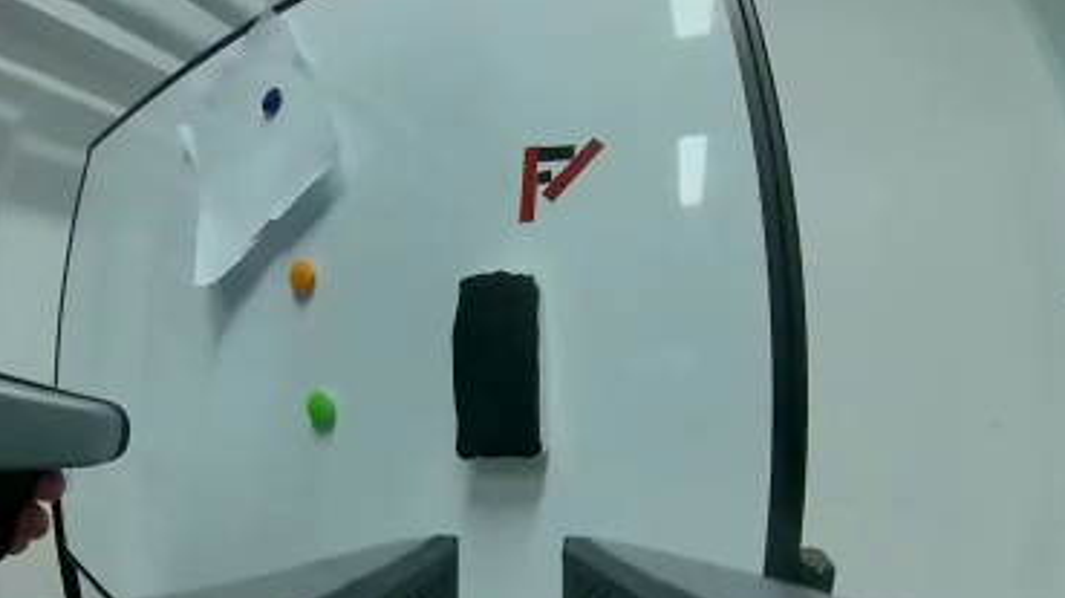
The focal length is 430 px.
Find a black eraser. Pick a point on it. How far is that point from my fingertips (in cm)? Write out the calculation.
Where the fingertips would meet: pixel (479, 523), depth ~ 10.7 cm
Black eraser: pixel (494, 319), depth ~ 26.2 cm
Forward = object depth - fingertip depth = 26.2 - 10.7 = 15.5 cm
Right of the fingertips ~ 0.0 cm
Down from the fingertips ~ -5.3 cm
Straight-line distance = sqrt(forward**2 + right**2 + down**2) = sqrt(15.5**2 + 0.0**2 + (-5.3)**2) = 16.4 cm
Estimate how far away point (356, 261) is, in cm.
35.2
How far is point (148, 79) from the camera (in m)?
0.92
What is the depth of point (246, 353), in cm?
39.7
